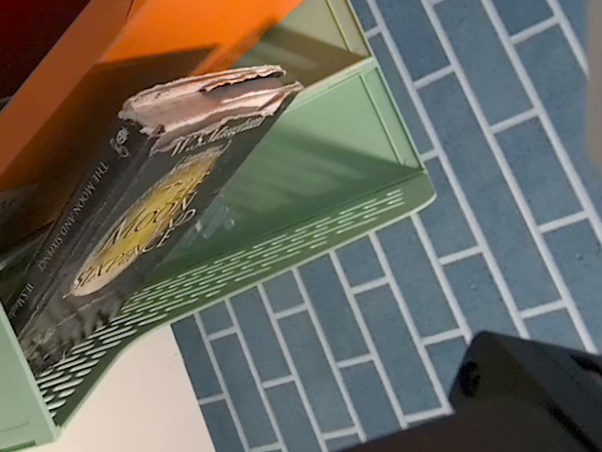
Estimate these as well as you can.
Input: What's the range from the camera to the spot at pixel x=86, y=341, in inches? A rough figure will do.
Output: The depth is 15 in.
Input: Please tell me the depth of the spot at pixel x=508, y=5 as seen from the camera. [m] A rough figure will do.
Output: About 0.66 m from the camera.
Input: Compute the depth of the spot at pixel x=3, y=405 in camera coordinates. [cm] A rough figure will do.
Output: 27 cm, roughly.
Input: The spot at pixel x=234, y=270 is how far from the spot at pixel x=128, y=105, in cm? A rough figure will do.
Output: About 23 cm, straight-line.
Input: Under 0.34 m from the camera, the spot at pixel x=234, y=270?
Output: Nope
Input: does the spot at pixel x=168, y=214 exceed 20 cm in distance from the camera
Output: Yep
